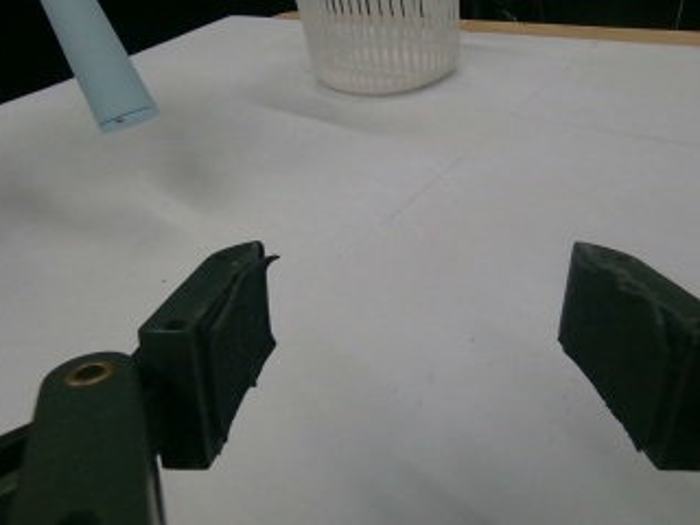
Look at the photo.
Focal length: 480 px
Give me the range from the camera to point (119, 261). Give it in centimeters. 25.6 centimeters.
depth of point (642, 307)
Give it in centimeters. 7.5 centimeters.
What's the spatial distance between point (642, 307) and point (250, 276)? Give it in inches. 2.7 inches.
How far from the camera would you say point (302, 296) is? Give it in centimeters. 20.8 centimeters.
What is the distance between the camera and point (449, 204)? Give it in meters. 0.240 meters.
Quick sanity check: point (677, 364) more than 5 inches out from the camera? No.
